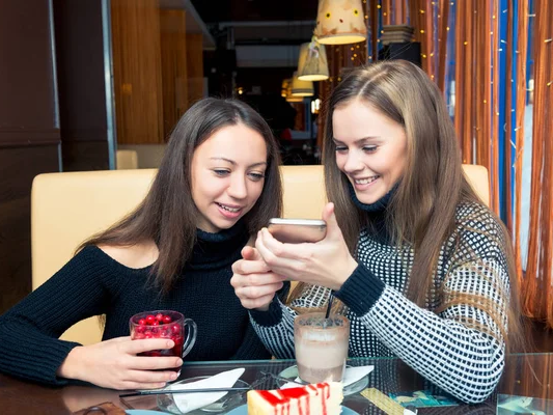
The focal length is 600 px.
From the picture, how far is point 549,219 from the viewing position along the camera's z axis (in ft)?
11.1

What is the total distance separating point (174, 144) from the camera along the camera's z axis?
1.59m

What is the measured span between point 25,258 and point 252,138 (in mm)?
2272

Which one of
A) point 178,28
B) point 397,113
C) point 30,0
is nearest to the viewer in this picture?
point 397,113

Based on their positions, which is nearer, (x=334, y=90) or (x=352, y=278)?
(x=352, y=278)

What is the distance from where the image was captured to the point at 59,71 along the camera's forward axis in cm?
466

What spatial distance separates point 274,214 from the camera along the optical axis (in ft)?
5.46

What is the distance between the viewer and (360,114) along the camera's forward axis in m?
1.41

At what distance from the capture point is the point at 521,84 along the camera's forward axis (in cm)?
357

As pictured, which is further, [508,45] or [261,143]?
[508,45]

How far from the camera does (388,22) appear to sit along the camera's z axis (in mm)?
5635

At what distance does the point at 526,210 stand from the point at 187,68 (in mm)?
3223

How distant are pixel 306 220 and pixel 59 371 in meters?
0.59

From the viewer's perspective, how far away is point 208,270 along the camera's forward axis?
165cm

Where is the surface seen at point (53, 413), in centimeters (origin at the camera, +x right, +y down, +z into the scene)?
(-39, 36, 105)

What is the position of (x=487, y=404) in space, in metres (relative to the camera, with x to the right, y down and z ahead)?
(0.38, 0.35, 1.07)

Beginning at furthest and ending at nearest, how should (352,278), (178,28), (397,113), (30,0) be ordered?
(178,28), (30,0), (397,113), (352,278)

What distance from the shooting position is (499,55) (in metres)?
3.91

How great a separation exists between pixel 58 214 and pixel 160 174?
0.60 meters

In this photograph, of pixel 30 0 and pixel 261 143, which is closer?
pixel 261 143

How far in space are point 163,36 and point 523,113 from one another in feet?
9.92

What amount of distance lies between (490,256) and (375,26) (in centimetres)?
579

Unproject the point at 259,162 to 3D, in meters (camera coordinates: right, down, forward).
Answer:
(-0.04, -0.12, 1.54)
